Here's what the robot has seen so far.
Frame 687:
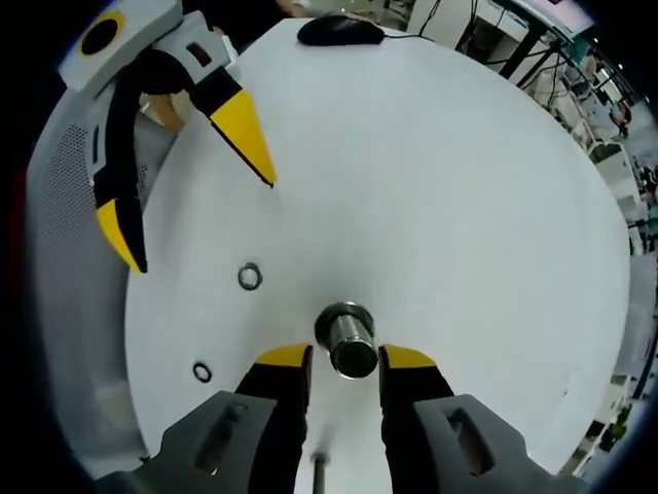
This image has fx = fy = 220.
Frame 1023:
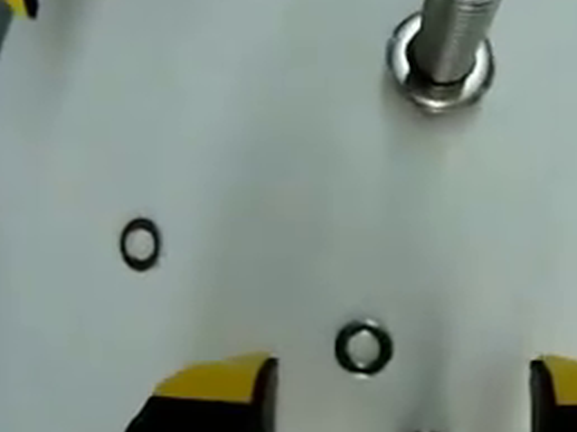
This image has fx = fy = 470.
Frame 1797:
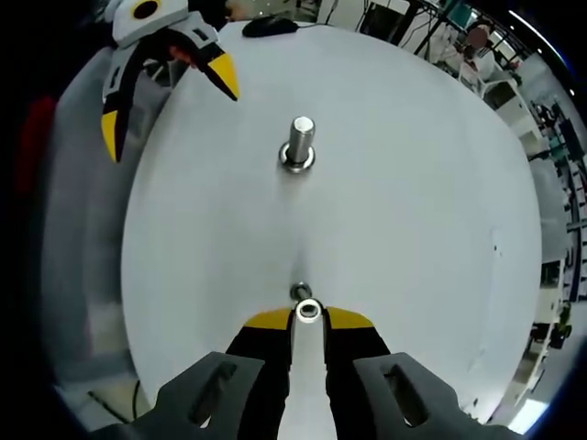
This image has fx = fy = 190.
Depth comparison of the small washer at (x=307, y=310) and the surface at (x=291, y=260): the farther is the surface at (x=291, y=260).
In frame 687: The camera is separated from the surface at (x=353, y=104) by 166 millimeters.
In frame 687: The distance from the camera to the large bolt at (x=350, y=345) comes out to 80 millimeters.
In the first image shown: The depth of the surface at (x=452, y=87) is 177 millimeters.
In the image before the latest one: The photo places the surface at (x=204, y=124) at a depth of 173 millimeters.
